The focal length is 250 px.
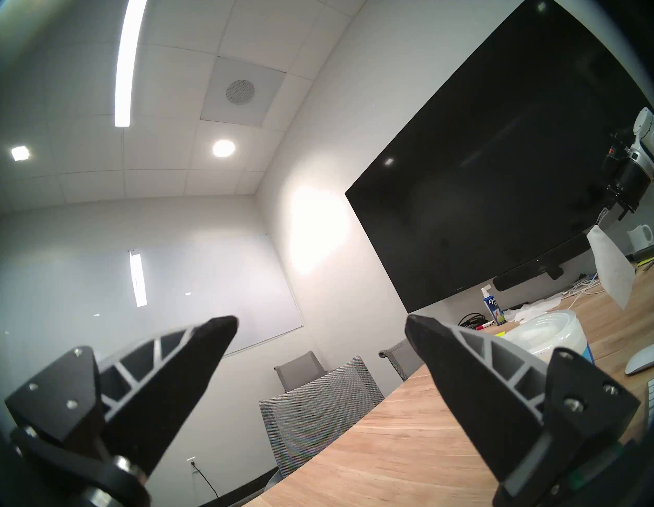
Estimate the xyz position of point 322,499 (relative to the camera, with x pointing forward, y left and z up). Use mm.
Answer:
(430, 8, -498)

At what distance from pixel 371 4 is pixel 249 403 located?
3360mm

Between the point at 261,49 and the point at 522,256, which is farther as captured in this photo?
the point at 261,49

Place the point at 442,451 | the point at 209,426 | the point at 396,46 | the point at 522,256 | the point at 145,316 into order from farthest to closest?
the point at 145,316, the point at 209,426, the point at 396,46, the point at 522,256, the point at 442,451

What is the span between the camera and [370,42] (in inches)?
62.81

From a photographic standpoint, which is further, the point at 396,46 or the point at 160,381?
the point at 396,46

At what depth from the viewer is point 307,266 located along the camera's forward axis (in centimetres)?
256.4

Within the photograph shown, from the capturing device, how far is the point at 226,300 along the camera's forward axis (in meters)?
2.47

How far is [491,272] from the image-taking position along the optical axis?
1182 millimetres

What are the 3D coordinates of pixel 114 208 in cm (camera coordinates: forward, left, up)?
(226.7, 215.7, 45.6)

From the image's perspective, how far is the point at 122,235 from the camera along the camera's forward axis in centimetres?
221.1

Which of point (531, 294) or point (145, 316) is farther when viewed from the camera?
point (145, 316)

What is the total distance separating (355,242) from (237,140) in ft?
5.07

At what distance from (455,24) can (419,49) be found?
26.4cm

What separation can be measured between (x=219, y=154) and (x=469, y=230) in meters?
2.33

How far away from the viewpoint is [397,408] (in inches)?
30.11

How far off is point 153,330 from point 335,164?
210.8cm

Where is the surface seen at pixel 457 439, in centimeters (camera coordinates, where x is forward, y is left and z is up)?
(45.2, -26.6, -37.9)

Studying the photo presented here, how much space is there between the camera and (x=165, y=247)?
2.39 meters

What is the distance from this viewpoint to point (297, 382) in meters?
2.31

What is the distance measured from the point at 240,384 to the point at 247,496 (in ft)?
3.12

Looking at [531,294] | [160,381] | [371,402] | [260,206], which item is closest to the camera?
[160,381]

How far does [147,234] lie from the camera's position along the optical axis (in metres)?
2.35
